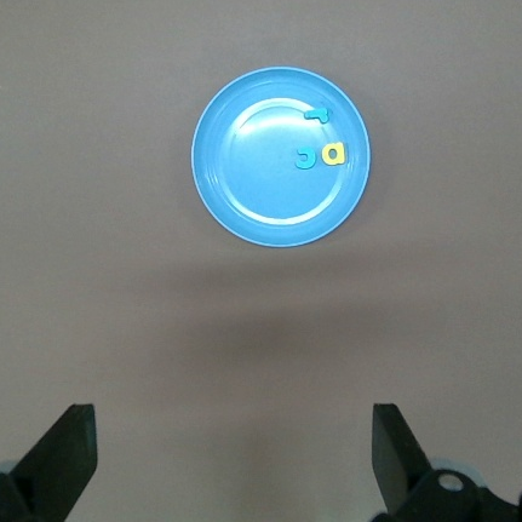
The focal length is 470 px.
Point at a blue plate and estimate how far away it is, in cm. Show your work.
Pixel: (281, 141)
Opposite edges: (191, 157), (370, 157)
Size in pixels = 370 - 191 = 179 px
Actual size ≈ 19.8 cm
Distance = focal length × actual size / size in pixels = 470 × 19.8 / 179 = 52.0 cm
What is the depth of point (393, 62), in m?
0.52
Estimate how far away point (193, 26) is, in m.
0.52
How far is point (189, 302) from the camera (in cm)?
57.8
